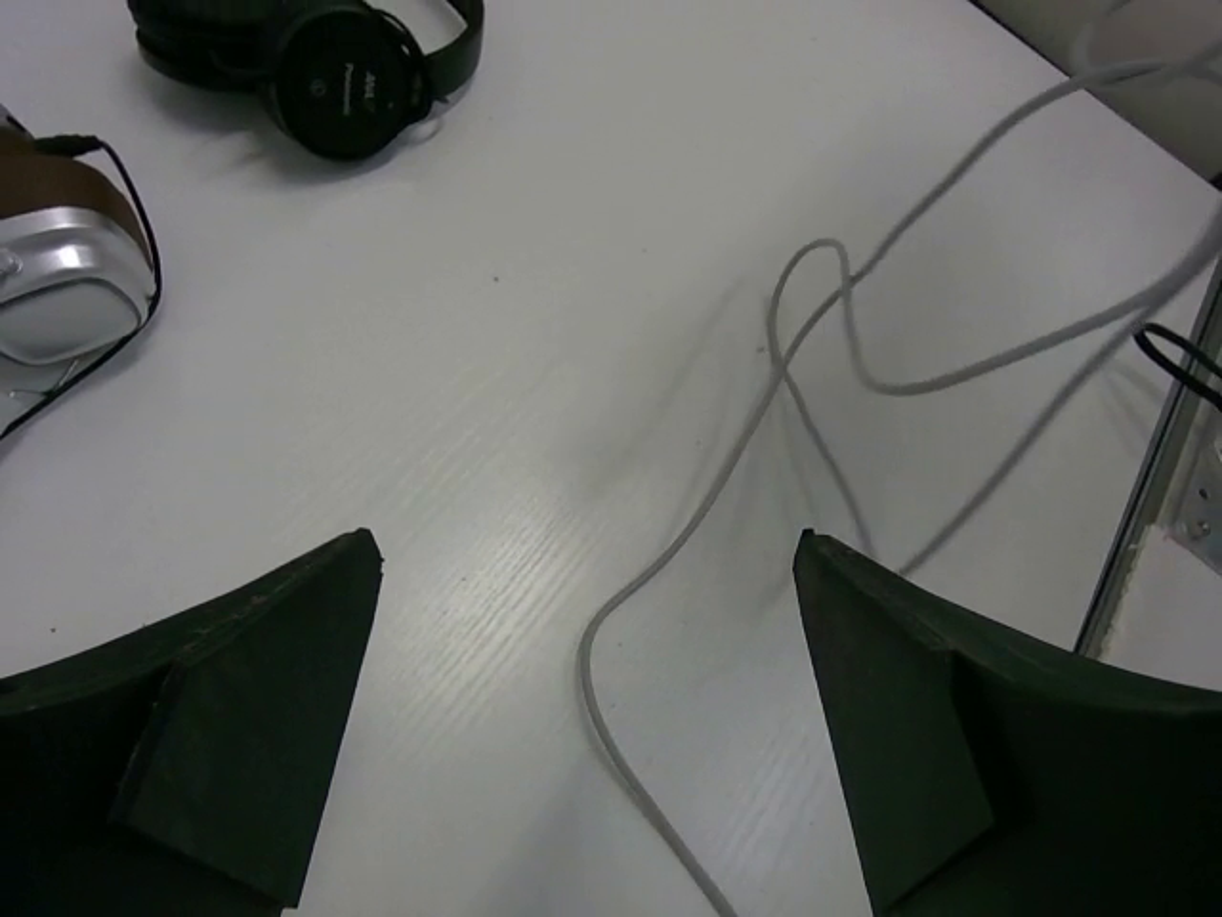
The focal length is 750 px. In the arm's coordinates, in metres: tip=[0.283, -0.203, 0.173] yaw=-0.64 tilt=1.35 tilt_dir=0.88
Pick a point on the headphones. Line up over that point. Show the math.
Headphones: pixel (340, 75)
Where the gripper would land: (504, 695)
Offset right in the picture ≈ -0.097 m
Offset up in the picture ≈ 0.261 m
Picture right, in the arm's axes = (cos(yaw), sin(yaw)) = (cos(-0.64), sin(-0.64)) = (0.802, -0.597)
Picture up, in the arm's axes = (-sin(yaw), cos(yaw)) = (0.597, 0.802)
Move = offset right × picture right + offset up × picture up = -0.097 × (0.802, -0.597) + 0.261 × (0.597, 0.802) = (0.078, 0.267) m
Target = tip + move = (0.283, -0.203) + (0.078, 0.267) = (0.361, 0.064) m
Distance to move = √(0.078² + 0.267²) = 0.278 m
Lined up before the move (within 0.02 m)? 0.278 ≥ 0.02, so no
